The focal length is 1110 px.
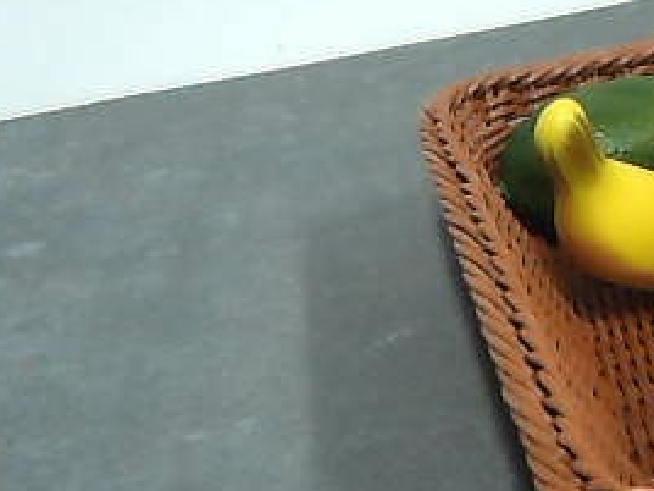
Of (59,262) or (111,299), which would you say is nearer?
(111,299)

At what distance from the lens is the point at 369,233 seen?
19.50 inches

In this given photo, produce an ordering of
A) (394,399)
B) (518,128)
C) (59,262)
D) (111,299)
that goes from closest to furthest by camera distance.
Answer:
(394,399), (518,128), (111,299), (59,262)

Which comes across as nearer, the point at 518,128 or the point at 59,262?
the point at 518,128

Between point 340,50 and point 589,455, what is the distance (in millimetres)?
526

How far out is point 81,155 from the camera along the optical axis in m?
0.662

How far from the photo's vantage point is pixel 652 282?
0.351 m

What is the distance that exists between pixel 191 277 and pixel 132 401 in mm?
93

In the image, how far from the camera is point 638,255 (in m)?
0.340

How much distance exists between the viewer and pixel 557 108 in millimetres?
315

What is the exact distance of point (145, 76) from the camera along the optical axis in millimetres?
724

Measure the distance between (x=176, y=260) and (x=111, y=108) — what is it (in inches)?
9.73

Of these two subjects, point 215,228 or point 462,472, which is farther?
point 215,228

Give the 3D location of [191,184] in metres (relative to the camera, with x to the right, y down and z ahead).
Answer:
(-0.069, -0.031, 0.589)

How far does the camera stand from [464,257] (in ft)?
1.067

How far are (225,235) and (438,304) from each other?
5.27 inches

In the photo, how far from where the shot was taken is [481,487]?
323 millimetres

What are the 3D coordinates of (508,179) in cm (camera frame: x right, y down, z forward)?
(6.8, -2.5, 41.6)

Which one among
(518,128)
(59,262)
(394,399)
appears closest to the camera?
(394,399)

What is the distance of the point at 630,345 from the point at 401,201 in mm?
184

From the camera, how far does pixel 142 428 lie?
391mm

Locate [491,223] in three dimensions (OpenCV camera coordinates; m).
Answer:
(0.050, -0.007, 0.335)

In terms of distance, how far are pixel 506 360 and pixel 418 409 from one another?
3.90 inches
